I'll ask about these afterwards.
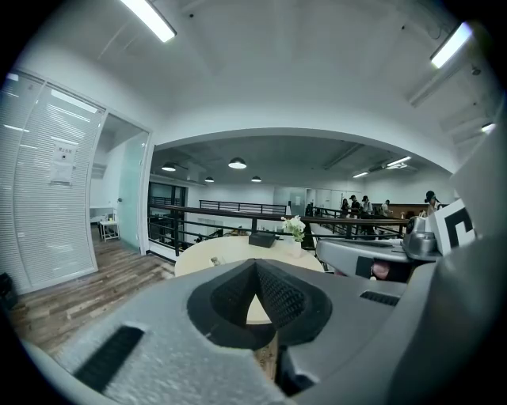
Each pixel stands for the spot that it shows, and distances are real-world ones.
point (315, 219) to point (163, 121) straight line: 3.2 metres
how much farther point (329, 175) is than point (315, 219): 5.0 metres
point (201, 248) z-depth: 0.9 metres
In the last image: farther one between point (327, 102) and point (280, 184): Point (280, 184)
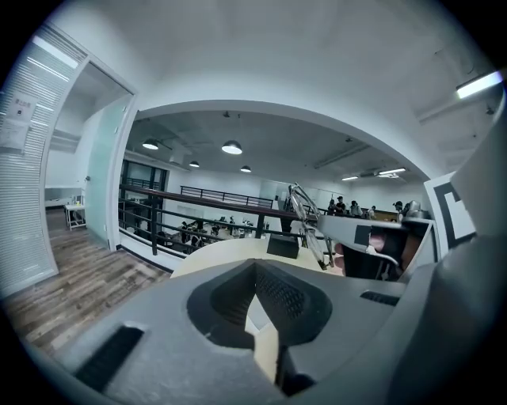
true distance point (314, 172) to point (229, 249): 7.1 metres
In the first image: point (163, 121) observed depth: 1.8 metres
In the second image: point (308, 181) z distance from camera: 6.6 metres
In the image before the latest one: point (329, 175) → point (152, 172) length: 8.9 metres
